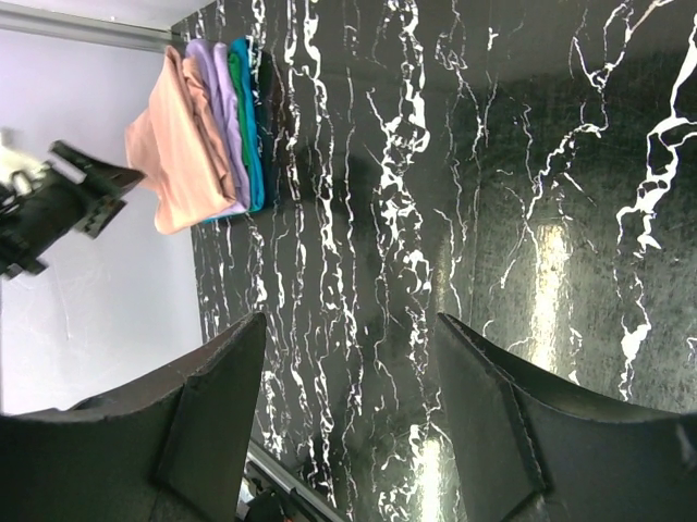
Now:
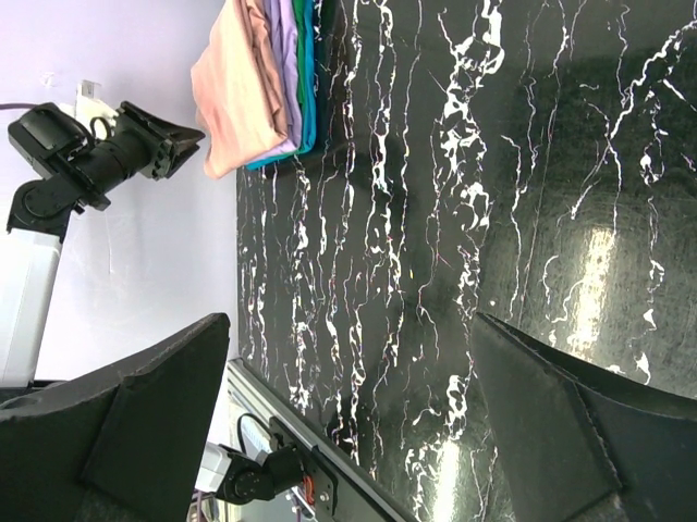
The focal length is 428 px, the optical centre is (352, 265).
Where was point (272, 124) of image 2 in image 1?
[220, 190]
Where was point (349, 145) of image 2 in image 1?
[296, 206]
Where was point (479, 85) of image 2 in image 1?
[410, 161]
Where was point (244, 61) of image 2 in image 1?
[186, 130]
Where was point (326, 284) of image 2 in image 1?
[287, 336]
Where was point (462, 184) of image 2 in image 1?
[404, 250]
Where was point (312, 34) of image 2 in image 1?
[251, 99]
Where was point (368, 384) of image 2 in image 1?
[337, 431]
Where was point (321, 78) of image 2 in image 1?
[264, 140]
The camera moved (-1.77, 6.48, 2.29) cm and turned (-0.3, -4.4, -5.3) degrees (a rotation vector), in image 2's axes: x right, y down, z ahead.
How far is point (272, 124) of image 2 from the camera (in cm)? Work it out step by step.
Match in image 1: (220, 190)
Lens distortion: small
Corrected for the turn = (220, 190) rotated by (0.3, 4.4, 5.3) degrees = (262, 179)
Shift in y = 179 − 124 = 55 px
Pixels from centre = 179 − 265 = -86 px
Depth = (focal length × move down − pixels from centre × move ahead) ÷ shift = (428 × 6.48 − (-86) × 2.29) ÷ 55 = (2773.44 − (-196.94)) ÷ 55 = 2970.38 ÷ 55 = 54.0 cm
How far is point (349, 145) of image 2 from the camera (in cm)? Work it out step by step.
Match in image 1: (296, 206)
Lens distortion: small
Corrected for the turn = (296, 206) rotated by (0.3, 4.4, 5.3) degrees = (335, 201)
Shift in y = 201 − 145 = 56 px
Pixels from centre = 201 − 265 = -64 px
Depth = (focal length × move down − pixels from centre × move ahead) ÷ shift = (428 × 6.48 − (-64) × 2.29) ÷ 56 = (2773.44 − (-146.56)) ÷ 56 = 2920 ÷ 56 = 52.1 cm
